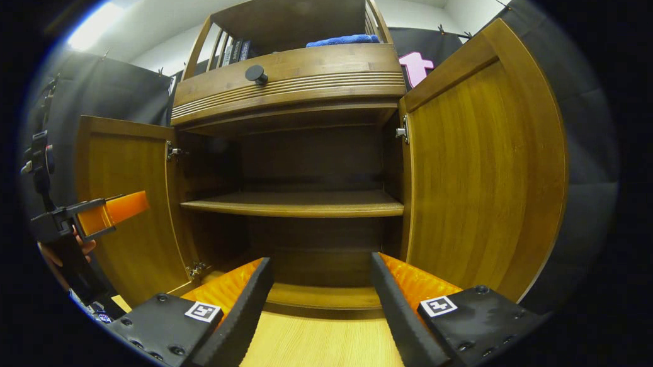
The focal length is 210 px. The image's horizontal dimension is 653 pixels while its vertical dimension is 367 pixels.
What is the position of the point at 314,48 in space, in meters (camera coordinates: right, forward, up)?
(-0.021, 0.329, 0.316)

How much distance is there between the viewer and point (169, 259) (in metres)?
0.362

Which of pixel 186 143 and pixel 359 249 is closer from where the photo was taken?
pixel 186 143

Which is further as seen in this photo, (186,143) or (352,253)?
(352,253)

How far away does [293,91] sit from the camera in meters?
0.337

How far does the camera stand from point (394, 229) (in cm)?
47.7

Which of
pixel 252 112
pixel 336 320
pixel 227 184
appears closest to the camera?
pixel 252 112

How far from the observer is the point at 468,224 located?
0.515ft

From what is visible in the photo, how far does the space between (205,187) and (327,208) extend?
0.411 meters

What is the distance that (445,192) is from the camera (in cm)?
20.8

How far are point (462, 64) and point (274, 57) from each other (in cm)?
37.2

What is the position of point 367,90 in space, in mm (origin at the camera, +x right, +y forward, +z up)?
(76, 320, 186)

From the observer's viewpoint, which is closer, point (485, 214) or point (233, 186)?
point (485, 214)

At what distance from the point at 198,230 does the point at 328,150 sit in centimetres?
55.2

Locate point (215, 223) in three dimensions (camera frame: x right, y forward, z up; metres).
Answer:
(-0.371, 0.590, -0.156)

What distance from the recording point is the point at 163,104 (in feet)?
2.979

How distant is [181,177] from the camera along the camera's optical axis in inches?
17.25

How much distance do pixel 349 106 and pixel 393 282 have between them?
32.6cm

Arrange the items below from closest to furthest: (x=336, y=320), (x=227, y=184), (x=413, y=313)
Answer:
(x=413, y=313), (x=336, y=320), (x=227, y=184)

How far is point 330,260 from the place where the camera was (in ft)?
2.311

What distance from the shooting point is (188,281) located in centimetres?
40.4

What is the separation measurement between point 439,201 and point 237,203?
0.436 meters

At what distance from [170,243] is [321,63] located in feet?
1.958
